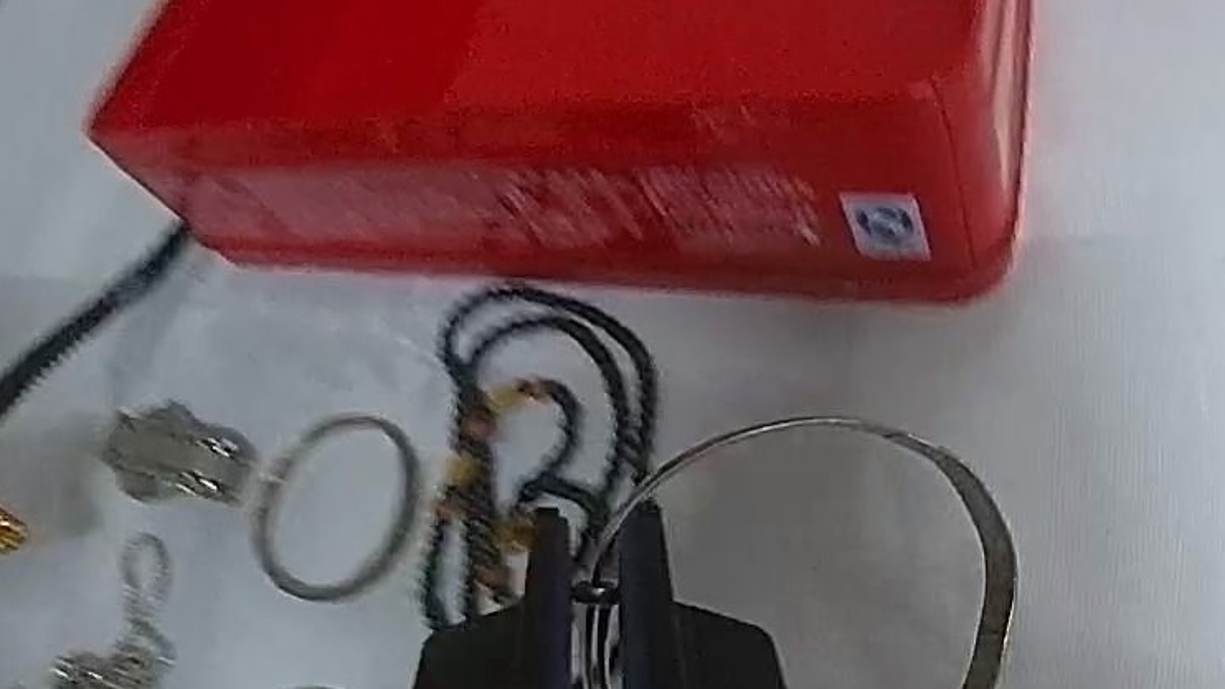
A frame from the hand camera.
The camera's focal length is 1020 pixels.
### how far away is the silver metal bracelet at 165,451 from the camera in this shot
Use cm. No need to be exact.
28

